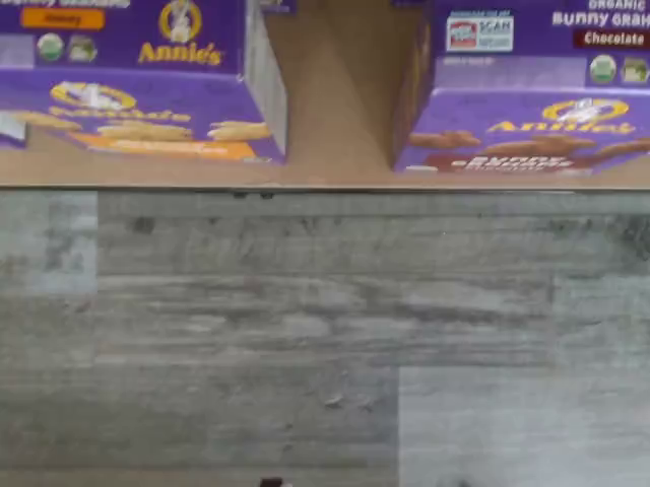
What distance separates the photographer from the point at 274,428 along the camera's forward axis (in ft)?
1.64

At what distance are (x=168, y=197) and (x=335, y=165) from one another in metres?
0.16

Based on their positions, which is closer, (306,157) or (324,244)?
(306,157)

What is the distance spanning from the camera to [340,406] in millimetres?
501

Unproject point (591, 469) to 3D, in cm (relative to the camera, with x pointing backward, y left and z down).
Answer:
(-49.7, -20.8, 17.3)

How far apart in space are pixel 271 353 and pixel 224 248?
0.10 metres

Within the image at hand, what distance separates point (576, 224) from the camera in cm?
50.2

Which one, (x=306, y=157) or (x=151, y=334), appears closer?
(x=306, y=157)

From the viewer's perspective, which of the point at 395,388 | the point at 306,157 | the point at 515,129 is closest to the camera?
the point at 515,129

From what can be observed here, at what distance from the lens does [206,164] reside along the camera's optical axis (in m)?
0.44

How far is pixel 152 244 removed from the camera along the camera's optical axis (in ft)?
1.66

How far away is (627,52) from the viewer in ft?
0.76

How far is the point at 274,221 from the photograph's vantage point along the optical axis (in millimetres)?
506

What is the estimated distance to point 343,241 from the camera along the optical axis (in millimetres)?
505

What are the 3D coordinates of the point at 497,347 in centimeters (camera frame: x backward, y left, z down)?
(-50.0, -13.3, 7.6)

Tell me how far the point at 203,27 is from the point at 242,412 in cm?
34.2

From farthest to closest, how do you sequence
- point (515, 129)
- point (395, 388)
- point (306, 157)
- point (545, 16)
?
point (395, 388), point (306, 157), point (515, 129), point (545, 16)

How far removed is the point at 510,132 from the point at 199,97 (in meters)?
0.15

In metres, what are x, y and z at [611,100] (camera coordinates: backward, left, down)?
(-0.245, -0.110, -0.061)

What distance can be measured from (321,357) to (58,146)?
25.4cm

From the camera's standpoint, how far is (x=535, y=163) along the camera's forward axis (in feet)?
1.24

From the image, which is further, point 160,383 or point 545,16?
point 160,383

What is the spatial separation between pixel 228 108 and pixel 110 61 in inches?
2.25
